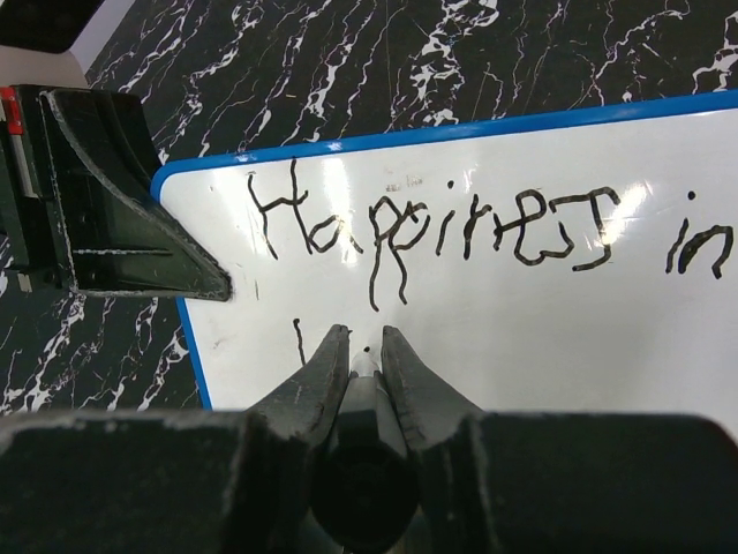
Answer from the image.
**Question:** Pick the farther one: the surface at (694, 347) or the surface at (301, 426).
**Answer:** the surface at (694, 347)

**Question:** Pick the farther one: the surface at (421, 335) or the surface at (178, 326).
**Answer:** the surface at (178, 326)

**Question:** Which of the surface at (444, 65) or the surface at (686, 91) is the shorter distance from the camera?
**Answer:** the surface at (686, 91)

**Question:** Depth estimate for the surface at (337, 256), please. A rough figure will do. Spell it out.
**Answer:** twenty-one centimetres

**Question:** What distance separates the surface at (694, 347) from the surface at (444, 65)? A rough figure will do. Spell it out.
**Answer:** thirty-two centimetres

